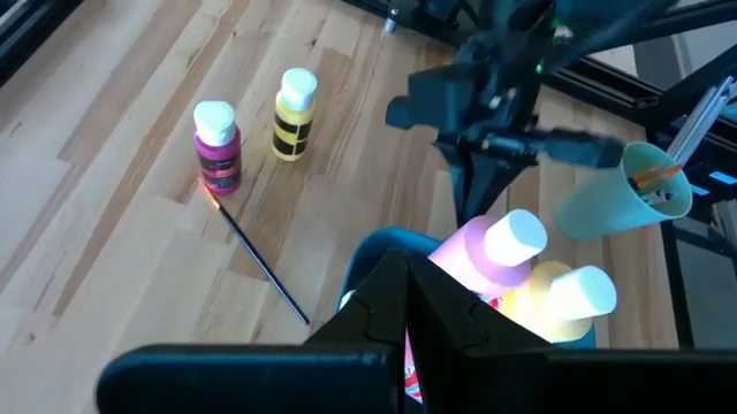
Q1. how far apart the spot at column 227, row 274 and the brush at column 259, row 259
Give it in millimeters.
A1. 29 mm.

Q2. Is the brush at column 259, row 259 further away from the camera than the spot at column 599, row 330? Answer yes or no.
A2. No.

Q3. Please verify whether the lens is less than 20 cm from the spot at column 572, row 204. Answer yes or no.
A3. No.

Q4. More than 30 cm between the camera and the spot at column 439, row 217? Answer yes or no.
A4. Yes.

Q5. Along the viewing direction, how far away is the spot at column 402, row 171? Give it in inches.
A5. 16.0 in.

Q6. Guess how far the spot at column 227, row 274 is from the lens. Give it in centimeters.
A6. 31.4 cm.

